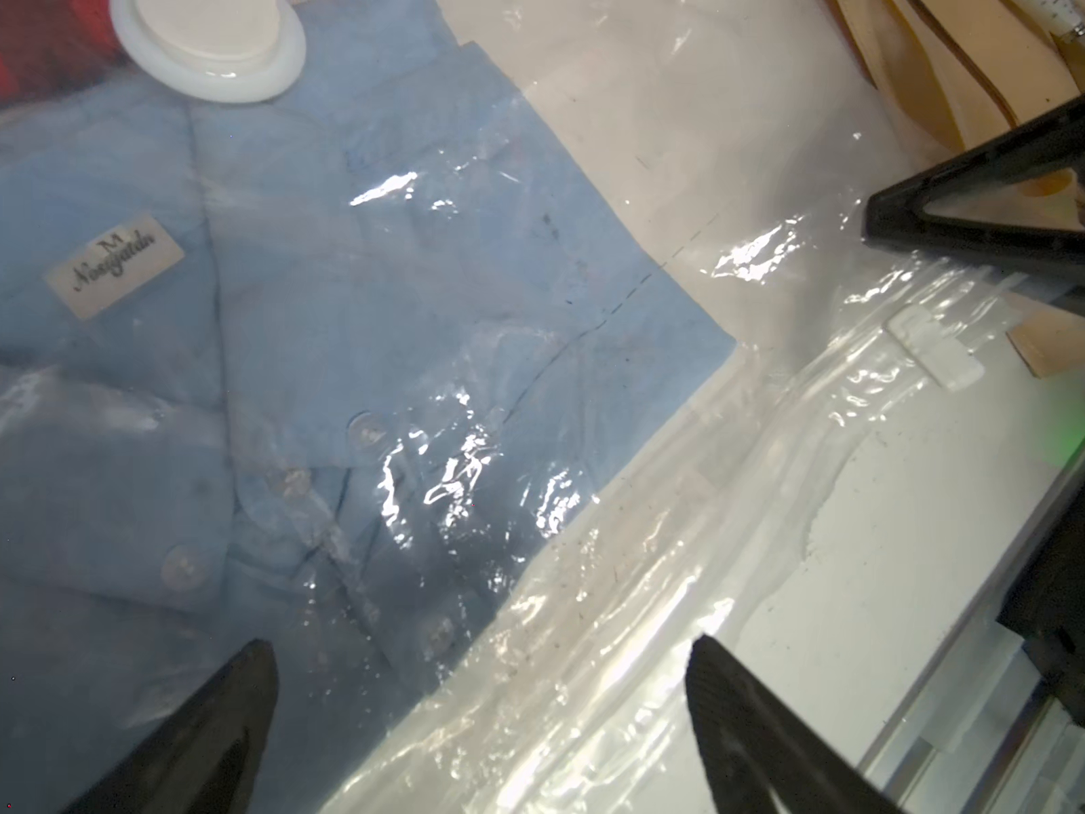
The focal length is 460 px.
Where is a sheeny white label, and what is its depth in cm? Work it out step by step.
Pixel: (134, 252)
Endpoints: (96, 237), (130, 292)
Size in pixels = sqrt((130 - 96)**2 + (292 - 237)**2) = 65 px
Actual size ~ 1.7 cm
Distance = focal length * actual size / size in pixels = 460 * 1.7 / 65 = 12.0 cm
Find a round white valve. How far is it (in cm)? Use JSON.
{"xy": [220, 49], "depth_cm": 12.8}
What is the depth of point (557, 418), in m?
0.151
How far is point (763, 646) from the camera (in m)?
0.174
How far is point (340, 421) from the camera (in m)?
0.131
